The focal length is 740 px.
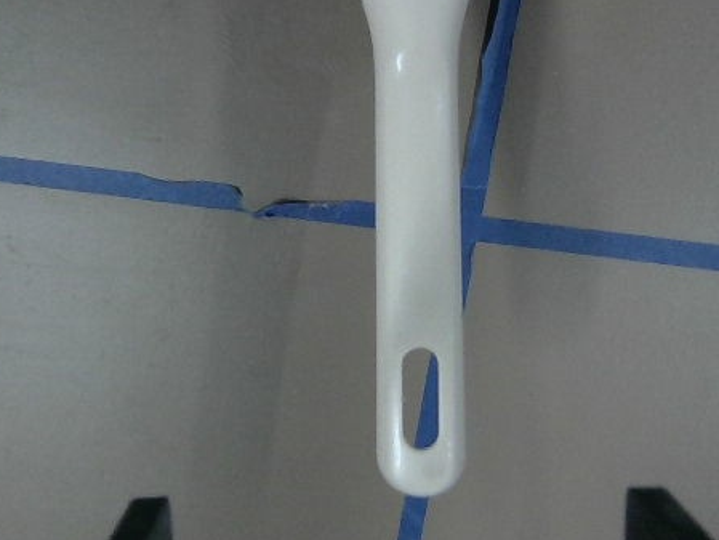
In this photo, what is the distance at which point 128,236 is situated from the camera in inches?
11.02

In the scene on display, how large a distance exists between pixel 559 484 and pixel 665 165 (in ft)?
0.45

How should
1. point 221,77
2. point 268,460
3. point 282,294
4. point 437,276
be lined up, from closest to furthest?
point 437,276
point 221,77
point 282,294
point 268,460

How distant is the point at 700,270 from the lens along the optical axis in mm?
280

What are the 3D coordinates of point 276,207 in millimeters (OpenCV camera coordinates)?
(-31, -23, 274)

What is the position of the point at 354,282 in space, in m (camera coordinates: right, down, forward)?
(-0.002, 0.005, 0.285)

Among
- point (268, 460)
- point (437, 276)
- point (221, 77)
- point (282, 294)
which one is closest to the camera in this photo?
point (437, 276)

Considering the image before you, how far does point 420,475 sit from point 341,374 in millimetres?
95

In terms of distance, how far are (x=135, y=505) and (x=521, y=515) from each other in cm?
21.7

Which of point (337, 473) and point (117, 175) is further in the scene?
point (337, 473)

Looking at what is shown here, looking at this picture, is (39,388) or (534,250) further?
(39,388)

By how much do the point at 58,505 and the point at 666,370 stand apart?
259 mm

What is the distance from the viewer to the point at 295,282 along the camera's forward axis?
0.936 ft

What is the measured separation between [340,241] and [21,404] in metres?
0.15

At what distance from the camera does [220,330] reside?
0.29 meters

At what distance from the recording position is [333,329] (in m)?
0.29

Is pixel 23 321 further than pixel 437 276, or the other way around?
pixel 23 321

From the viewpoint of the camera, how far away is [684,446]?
1.004 ft

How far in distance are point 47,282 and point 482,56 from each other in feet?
0.61

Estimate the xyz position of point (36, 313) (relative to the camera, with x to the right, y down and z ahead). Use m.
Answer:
(-0.128, 0.017, 0.291)

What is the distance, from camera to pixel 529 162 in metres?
0.27

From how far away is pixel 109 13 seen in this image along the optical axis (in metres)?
0.25

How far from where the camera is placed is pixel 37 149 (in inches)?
10.59
